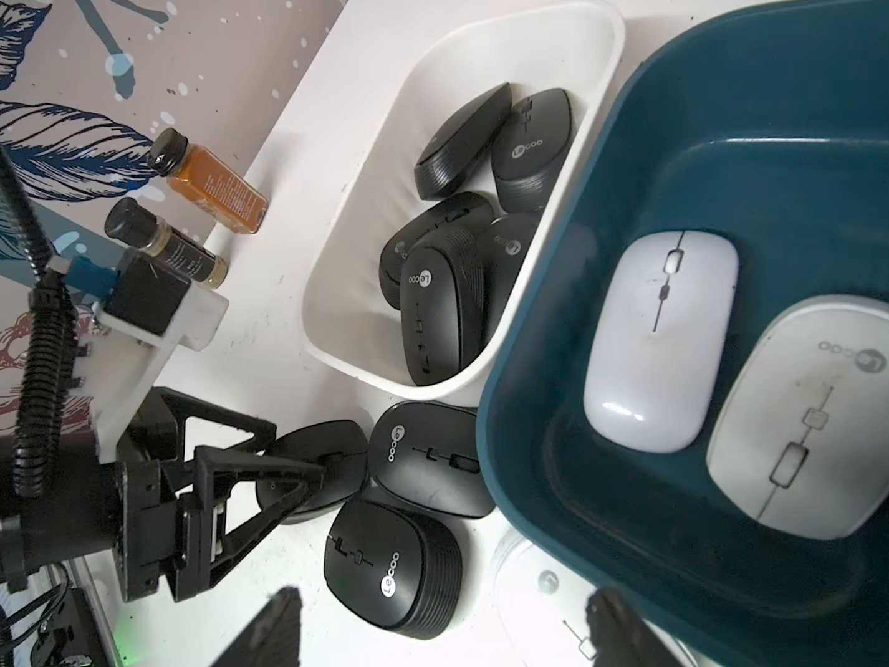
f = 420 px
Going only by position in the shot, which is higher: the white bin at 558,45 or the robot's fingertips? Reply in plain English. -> In the shot, the white bin at 558,45 appears higher than the robot's fingertips.
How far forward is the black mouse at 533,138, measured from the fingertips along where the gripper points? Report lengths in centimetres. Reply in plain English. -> The remaining forward travel before the fingers are even with the black mouse at 533,138 is 24.4 cm.
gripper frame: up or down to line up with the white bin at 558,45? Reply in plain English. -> In the gripper frame, pointing straight at the white bin at 558,45 requires the gripper to move up.
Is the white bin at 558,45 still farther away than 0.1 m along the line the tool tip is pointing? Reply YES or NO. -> YES
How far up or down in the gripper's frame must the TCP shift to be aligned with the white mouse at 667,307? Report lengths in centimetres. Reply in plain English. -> The up/down move of the end effector in its own frame that lines it up with the white mouse at 667,307 is 2.2 cm up.
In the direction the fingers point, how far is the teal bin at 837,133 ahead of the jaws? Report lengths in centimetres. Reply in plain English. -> The teal bin at 837,133 lies ahead of the gripper tips, along the gripper axis, by 17.4 cm.
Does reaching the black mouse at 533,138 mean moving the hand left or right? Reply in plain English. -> For alignment with the black mouse at 533,138, the direction of travel is right.
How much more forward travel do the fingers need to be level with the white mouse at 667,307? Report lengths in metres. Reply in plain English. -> For the fingertips to be even with the white mouse at 667,307, the arm must advance 0.133 m.
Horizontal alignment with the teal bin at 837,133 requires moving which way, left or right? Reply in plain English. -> To grasp the teal bin at 837,133, the jaws have to slide right.
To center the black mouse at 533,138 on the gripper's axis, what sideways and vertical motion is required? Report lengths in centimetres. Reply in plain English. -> To center the black mouse at 533,138 on the tool axis, the gripper moves 5.5 cm right and 9.1 cm up.
